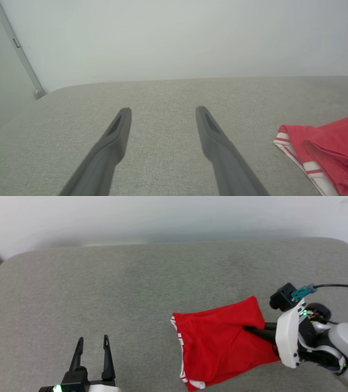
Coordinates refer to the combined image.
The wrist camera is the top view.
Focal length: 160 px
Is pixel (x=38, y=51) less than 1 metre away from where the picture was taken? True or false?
true
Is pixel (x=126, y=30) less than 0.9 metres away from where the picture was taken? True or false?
true
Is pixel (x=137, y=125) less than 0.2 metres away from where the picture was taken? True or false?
false
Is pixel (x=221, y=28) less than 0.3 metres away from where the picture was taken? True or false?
false
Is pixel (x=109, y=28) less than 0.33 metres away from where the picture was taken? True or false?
false
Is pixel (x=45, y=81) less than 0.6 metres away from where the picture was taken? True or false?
false
